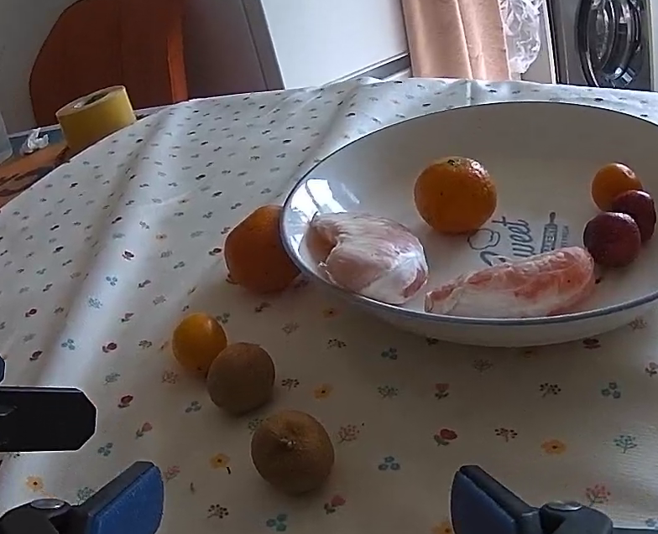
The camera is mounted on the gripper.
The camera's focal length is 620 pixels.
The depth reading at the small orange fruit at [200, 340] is 10 inches.
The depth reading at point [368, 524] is 7 inches.
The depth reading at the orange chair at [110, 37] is 48 inches.
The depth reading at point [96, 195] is 19 inches.
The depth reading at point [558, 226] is 11 inches.
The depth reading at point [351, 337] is 10 inches.
